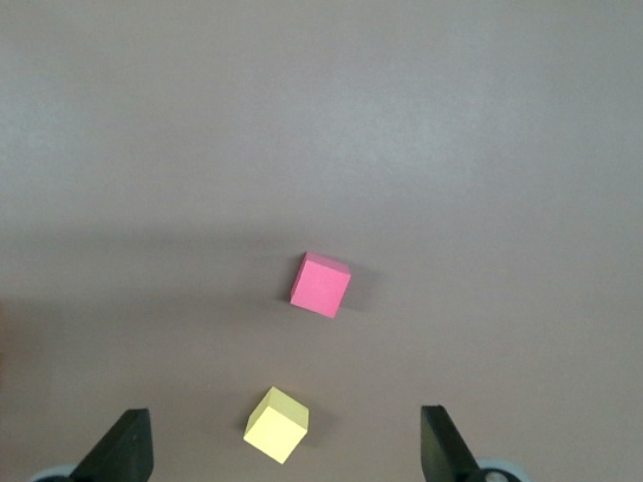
The camera is separated from point [7, 455] by 25.9 inches.
Looking through the camera, point [316, 462] is about 26.1 inches away.
Point [539, 203] sits 24.2 inches from the camera.
The estimated depth of point [173, 267] from the camera is 24.5 inches.
